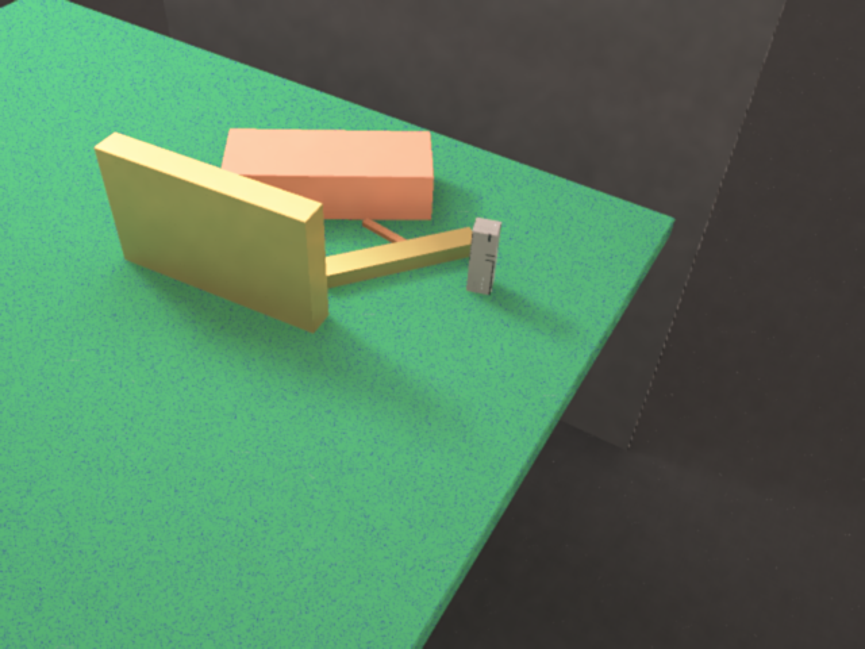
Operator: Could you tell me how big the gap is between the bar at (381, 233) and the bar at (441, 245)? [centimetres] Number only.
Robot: 0.5
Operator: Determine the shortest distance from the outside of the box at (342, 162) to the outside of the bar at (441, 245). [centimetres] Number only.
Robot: 4.9
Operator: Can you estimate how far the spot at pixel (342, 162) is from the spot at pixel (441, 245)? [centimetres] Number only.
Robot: 15.7
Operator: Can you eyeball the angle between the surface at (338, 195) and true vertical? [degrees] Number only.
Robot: 0
